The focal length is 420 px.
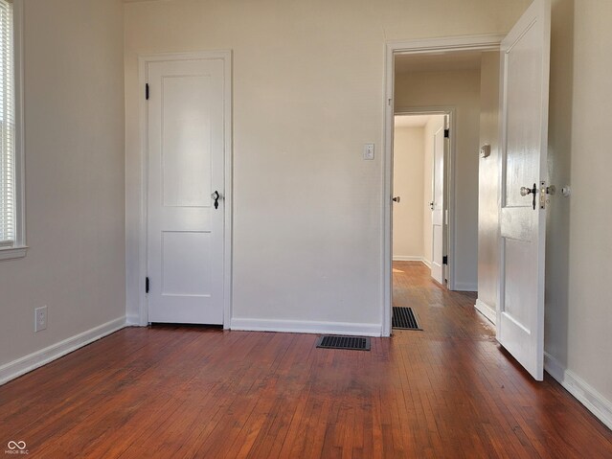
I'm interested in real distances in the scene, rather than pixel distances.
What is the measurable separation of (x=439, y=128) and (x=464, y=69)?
0.98 meters

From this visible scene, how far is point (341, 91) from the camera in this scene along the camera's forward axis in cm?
291

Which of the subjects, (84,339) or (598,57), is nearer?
(598,57)

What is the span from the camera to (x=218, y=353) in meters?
2.55

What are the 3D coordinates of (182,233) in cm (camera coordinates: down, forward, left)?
(3, 313, 92)

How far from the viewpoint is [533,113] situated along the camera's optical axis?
7.08 feet

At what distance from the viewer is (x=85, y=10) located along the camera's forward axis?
267cm

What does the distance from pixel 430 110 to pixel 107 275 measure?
12.4ft

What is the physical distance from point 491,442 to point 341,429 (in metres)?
0.56

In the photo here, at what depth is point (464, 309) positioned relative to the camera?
12.5 ft

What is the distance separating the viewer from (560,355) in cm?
214

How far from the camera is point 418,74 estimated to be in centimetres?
484

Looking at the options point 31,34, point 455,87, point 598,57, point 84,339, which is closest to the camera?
point 598,57

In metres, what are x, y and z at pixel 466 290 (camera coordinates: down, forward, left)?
(0.69, 4.69, -1.80)

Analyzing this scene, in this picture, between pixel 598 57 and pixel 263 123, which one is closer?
pixel 598 57

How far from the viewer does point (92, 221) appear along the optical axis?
277 centimetres

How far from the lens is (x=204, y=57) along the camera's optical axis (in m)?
3.05

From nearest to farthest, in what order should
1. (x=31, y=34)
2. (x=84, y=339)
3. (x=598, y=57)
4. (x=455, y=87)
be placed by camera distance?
(x=598, y=57)
(x=31, y=34)
(x=84, y=339)
(x=455, y=87)

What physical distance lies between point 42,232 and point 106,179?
0.71 m

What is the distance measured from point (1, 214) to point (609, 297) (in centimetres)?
280

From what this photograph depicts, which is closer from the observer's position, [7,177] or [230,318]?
[7,177]

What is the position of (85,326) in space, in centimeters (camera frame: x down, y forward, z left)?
(63, 272, 143)

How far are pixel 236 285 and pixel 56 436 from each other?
1600 mm
